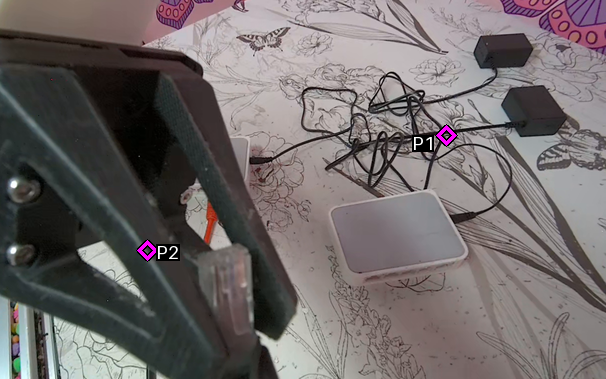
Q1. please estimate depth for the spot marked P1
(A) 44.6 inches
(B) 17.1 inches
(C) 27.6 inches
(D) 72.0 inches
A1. (B) 17.1 inches

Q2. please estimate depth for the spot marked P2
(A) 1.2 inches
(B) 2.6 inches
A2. (B) 2.6 inches

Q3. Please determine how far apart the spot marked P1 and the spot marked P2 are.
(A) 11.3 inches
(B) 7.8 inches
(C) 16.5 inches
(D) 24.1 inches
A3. (C) 16.5 inches

